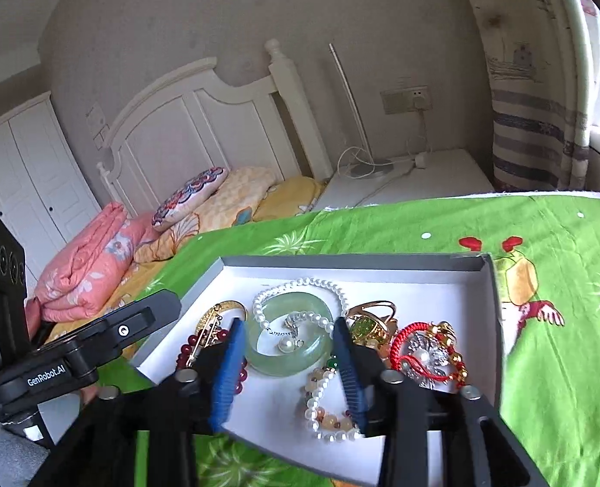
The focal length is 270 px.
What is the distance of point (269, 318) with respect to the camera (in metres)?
0.23

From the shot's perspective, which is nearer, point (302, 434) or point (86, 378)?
point (86, 378)

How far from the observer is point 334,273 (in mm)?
249

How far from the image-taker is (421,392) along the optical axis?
6.5 centimetres

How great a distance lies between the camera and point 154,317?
0.12m

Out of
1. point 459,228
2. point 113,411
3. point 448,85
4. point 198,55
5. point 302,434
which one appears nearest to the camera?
point 113,411

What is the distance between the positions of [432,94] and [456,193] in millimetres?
426

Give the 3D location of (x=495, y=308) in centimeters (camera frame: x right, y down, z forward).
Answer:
(12.8, 4.0, 13.6)

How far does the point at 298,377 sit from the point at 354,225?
0.666 feet

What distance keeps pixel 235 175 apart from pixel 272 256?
837 millimetres

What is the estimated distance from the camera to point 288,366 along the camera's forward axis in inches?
6.96

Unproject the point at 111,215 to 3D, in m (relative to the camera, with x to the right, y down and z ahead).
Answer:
(-0.879, -0.147, 1.024)

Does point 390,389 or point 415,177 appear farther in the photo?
point 415,177

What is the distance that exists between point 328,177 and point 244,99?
0.46m

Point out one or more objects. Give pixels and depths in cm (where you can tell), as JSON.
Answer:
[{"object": "grey-rimmed white tray", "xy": [490, 304], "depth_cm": 14.8}, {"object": "green jade bangle", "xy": [269, 360]}, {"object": "thin chain", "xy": [282, 334]}]

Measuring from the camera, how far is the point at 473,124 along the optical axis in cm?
73.3

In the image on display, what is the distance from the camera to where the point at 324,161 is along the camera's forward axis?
3.247ft

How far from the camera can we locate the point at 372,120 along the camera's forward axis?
34.28 inches
